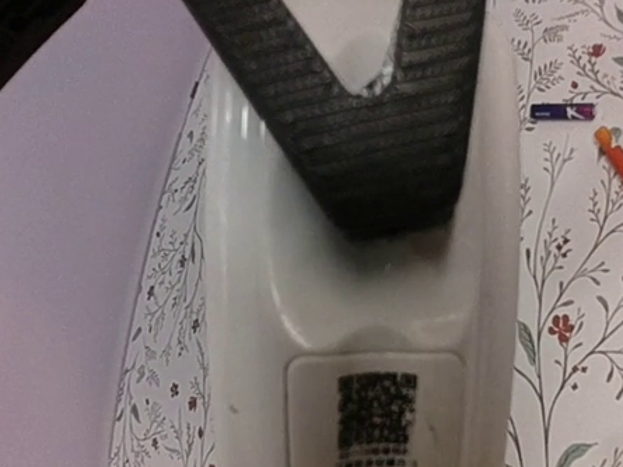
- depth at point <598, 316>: 22.1 centimeters
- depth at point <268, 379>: 6.2 centimeters
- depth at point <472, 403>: 6.1 centimeters
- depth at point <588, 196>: 24.5 centimeters
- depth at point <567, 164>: 26.0 centimeters
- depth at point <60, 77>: 57.6 centimeters
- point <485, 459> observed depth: 6.2 centimeters
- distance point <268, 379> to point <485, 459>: 3.4 centimeters
